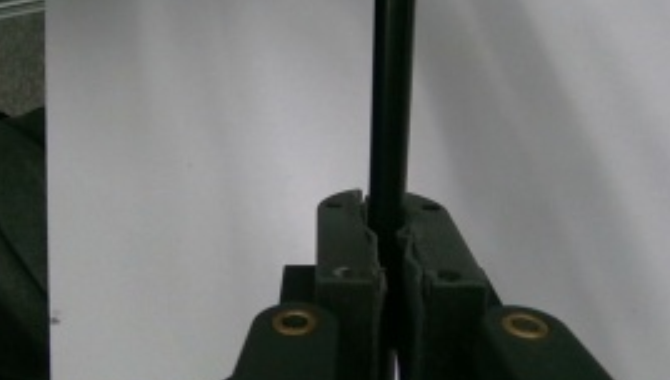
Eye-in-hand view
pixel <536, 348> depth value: 0.065 meters.
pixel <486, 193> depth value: 0.161 meters.
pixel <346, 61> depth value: 0.184 meters.
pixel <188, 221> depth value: 0.160 meters.
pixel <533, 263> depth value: 0.151 meters.
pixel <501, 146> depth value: 0.168 meters.
